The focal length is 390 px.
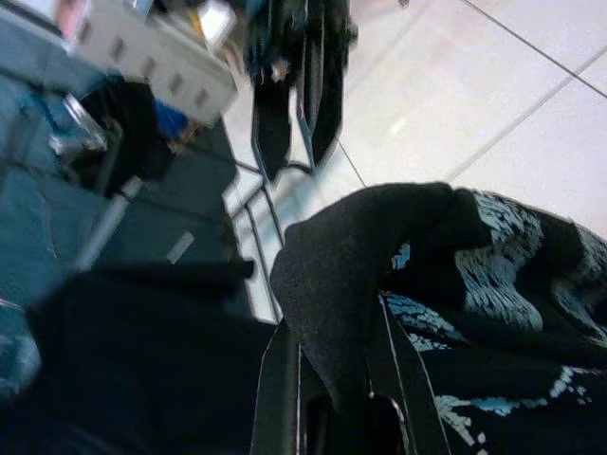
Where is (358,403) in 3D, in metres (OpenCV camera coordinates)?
(0.009, 0.032, 0.069)

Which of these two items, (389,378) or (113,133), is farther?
(113,133)

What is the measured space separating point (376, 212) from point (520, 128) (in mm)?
960

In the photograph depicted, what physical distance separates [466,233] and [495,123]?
936mm

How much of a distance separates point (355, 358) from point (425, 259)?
0.06 meters

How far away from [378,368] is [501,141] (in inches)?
38.57

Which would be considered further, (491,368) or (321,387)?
(491,368)

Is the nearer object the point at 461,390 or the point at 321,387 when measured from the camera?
the point at 321,387

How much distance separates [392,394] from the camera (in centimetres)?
6.6

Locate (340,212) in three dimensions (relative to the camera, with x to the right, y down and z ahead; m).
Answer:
(0.008, -0.003, 0.088)

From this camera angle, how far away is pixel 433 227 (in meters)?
0.12

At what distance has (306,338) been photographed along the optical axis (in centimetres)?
7.2

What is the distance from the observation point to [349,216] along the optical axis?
0.09 metres

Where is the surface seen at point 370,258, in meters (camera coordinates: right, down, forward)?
(0.013, 0.007, 0.080)

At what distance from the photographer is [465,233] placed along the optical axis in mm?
125

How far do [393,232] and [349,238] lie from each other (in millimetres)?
16

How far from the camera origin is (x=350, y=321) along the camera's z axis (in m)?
0.07

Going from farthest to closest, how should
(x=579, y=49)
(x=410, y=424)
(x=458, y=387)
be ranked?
(x=579, y=49), (x=458, y=387), (x=410, y=424)

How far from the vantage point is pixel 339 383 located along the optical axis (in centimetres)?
6.9

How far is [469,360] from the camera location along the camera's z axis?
4.14 inches

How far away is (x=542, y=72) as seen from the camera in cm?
88.4

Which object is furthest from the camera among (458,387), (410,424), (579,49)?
(579,49)
